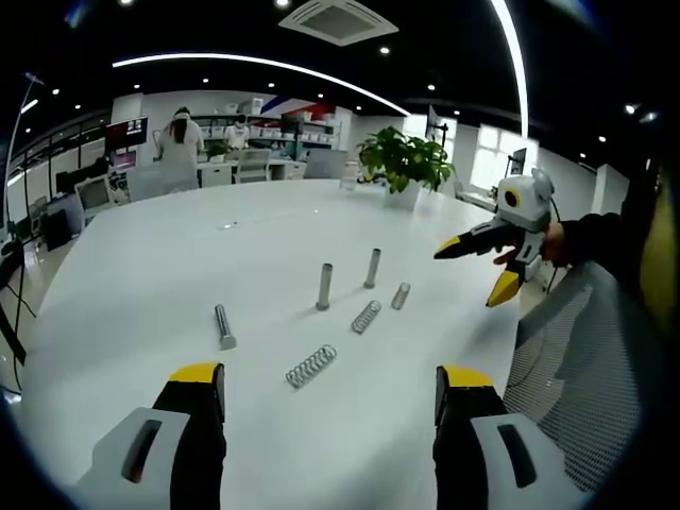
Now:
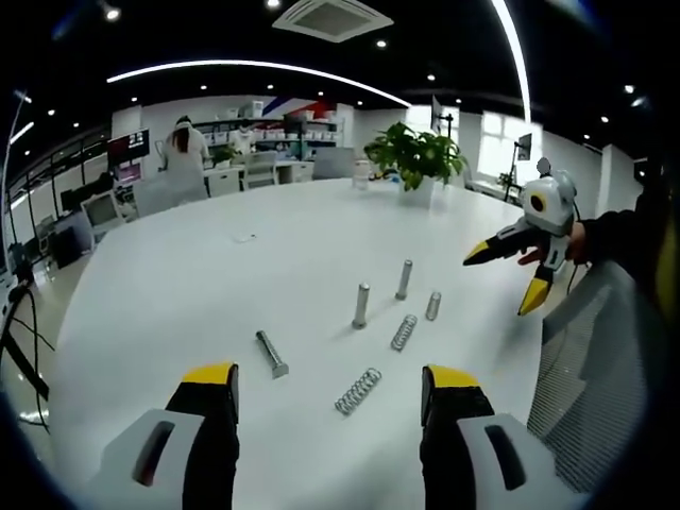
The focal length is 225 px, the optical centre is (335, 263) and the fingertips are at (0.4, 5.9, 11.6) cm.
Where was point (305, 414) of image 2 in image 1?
[255, 384]
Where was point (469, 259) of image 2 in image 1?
[440, 253]
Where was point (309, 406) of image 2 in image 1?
[258, 378]
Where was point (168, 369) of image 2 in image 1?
[137, 338]
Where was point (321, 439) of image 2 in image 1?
[268, 409]
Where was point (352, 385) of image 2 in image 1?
[305, 358]
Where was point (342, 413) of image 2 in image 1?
[293, 386]
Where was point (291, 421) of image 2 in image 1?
[240, 389]
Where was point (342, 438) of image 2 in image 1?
[293, 412]
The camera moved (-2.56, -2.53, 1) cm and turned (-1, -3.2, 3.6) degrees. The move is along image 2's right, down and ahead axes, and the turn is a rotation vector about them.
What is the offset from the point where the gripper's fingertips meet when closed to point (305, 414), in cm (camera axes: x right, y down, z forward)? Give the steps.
Same point in image 1: (255, 384)
Lens distortion: too large to triangulate
Estimated depth ≈ 16.0 cm
Right of the camera ≈ -2.6 cm
Down from the camera ≈ 13.0 cm
From the fingertips = (right, down, depth) − fingertips = (-2.6, 13.0, 16.0) − (0.4, 5.9, 11.6) = (-3.0, 7.1, 4.4) cm
Between the fingers? no
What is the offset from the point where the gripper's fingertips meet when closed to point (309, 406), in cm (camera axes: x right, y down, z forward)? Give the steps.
Same point in image 1: (258, 378)
Lens distortion: too large to triangulate
Estimated depth ≈ 16.8 cm
Right of the camera ≈ -2.3 cm
Down from the camera ≈ 12.5 cm
From the fingertips = (right, down, depth) − fingertips = (-2.3, 12.5, 16.8) − (0.4, 5.9, 11.6) = (-2.7, 6.6, 5.2) cm
Between the fingers? no
